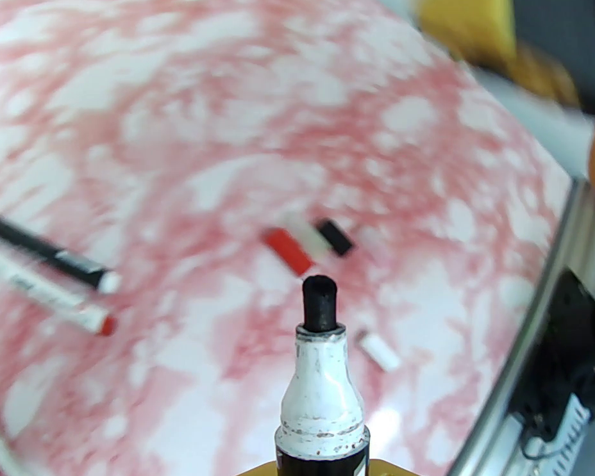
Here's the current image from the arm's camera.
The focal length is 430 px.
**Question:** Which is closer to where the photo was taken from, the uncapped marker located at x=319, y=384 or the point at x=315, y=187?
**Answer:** The uncapped marker located at x=319, y=384.

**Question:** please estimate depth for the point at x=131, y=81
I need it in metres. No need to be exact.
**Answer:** 0.35 metres.

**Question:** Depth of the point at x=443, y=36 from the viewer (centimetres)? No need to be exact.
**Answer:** 13 centimetres.

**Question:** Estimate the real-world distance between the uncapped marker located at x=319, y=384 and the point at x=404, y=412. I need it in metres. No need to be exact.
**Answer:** 0.27 metres.

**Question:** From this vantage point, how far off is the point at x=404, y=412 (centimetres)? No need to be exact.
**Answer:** 30 centimetres.

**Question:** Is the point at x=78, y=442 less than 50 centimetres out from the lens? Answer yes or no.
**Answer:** Yes.

